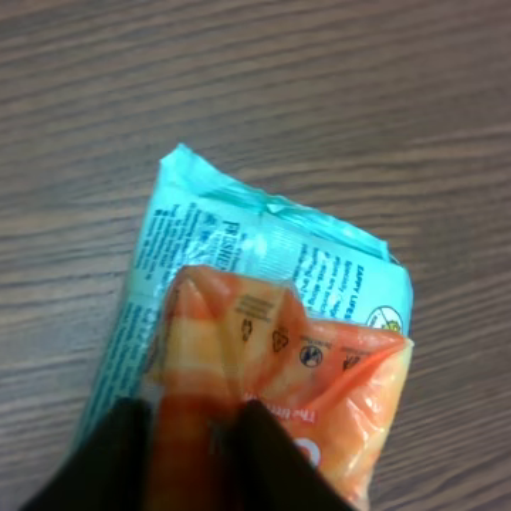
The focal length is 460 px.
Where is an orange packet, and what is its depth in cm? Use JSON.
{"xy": [242, 349], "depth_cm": 8.8}
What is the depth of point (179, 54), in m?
0.24
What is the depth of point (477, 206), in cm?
24.5
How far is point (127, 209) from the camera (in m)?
0.22
